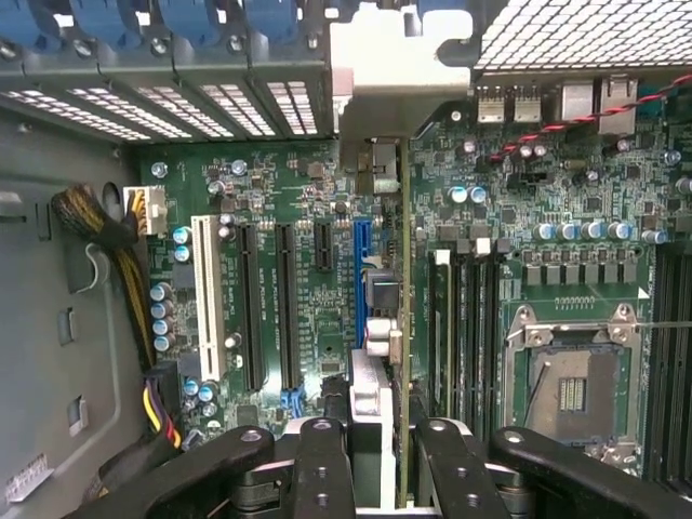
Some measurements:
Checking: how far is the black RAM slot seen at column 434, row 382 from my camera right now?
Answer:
~233 mm
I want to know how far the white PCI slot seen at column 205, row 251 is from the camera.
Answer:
~214 mm
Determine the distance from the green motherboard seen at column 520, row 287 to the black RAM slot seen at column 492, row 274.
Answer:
~19 mm
